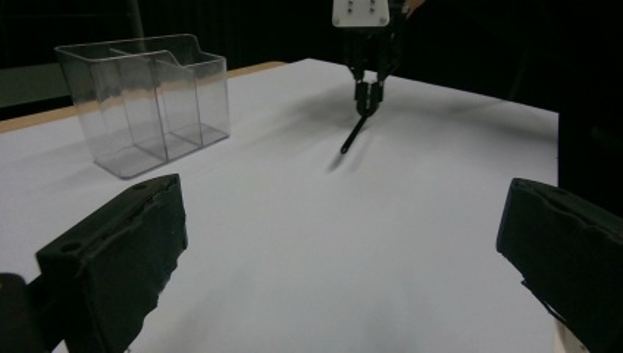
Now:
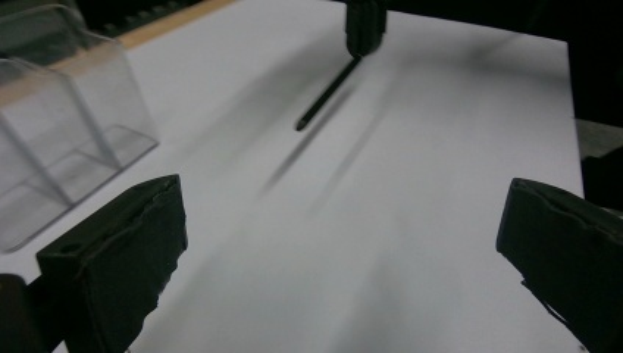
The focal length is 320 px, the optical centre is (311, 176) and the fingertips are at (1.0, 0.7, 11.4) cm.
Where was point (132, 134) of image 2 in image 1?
[210, 129]
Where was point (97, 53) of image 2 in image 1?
[209, 69]
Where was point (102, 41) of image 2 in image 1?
[211, 59]
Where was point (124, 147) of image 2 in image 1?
[207, 133]
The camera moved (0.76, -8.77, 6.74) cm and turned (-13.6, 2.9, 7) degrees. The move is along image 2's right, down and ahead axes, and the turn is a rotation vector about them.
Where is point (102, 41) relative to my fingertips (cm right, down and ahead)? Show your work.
Match in image 1: (211, 59)
Lens distortion: small
Corrected for the turn = (211, 59) rotated by (13.6, -2.9, -7) degrees = (158, -24)
Shift in y = -24 - 41 = -65 px
Pixels from centre = -24 - 176 = -200 px
Depth = (focal length × move down - pixels from centre × move ahead) / shift = (320 × (-8.77) - (-200) × 6.74) / (-65) = (-2806.4 - (-1348)) / (-65) = -1458.4 / (-65) = 22.4 cm
Right of the camera ≈ -14.8 cm
Down from the camera ≈ -9.6 cm
From the fingertips = (right, down, depth) - fingertips = (-14.8, -9.6, 22.4) - (1.0, 0.7, 11.4) = (-15.8, -10.3, 11.0) cm
Is that point where the fingertips would close? no
